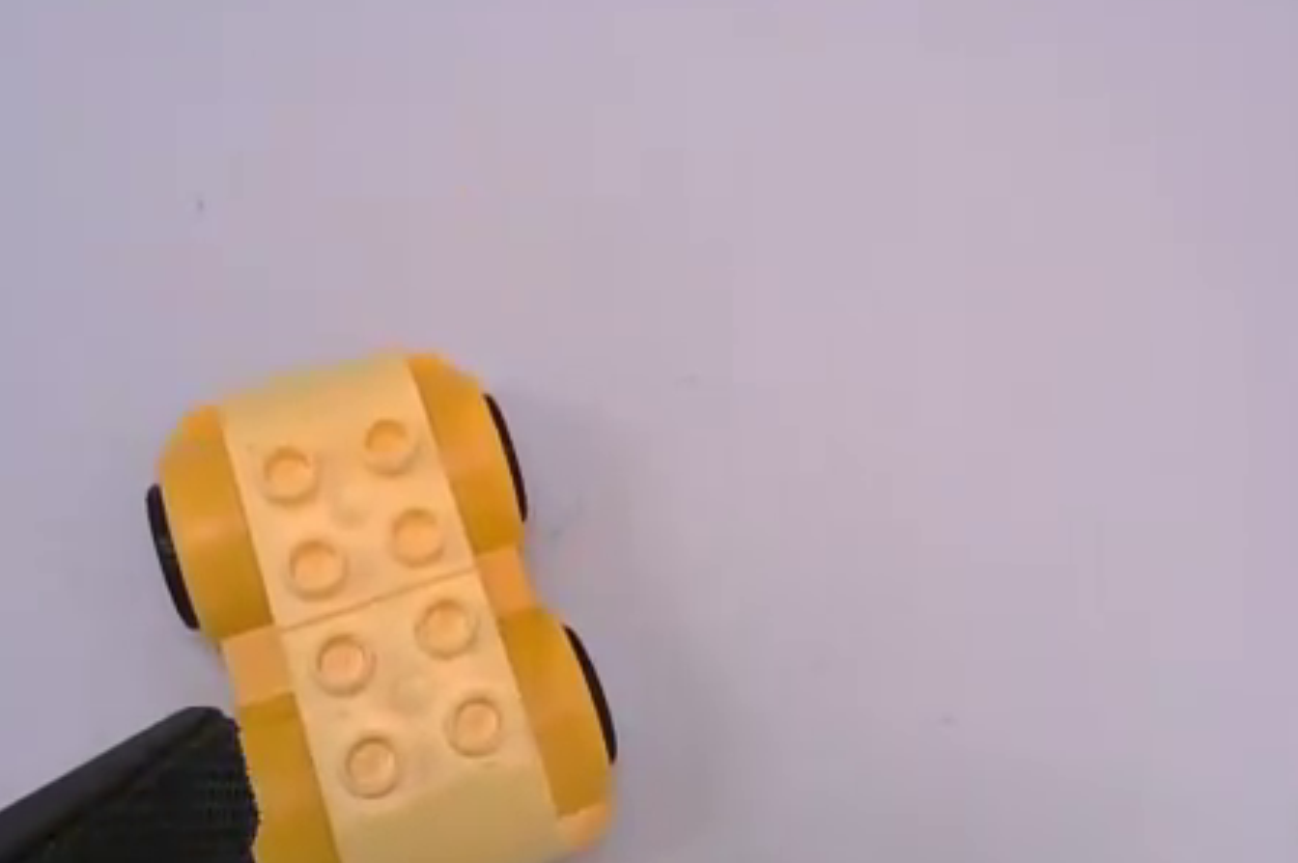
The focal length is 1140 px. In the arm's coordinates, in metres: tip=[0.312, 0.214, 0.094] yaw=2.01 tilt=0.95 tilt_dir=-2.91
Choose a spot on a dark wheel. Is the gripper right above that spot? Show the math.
Dark wheel: at (157, 511)
Spot straight below the gripper: (601, 846)
Offset right in the picture ≈ -0.078 m
Offset up in the picture ≈ 0.050 m
Picture right, in the arm's axes = (cos(yaw), sin(yaw)) = (cos(2.01), sin(2.01)) = (-0.425, 0.905)
Picture up, in the arm's axes = (-sin(yaw), cos(yaw)) = (-0.905, -0.425)
Move = offset right · picture right + offset up · picture up = -0.078 · (-0.425, 0.905) + 0.050 · (-0.905, -0.425) = (-0.012, -0.092) m
Target = tip + move = (0.312, 0.214) + (-0.012, -0.092) = (0.300, 0.122) m
Length of the move = √((-0.012)² + (-0.092)²) = 0.093 m
Lined up (within 0.02 m)? 0.093 ≥ 0.02, so no
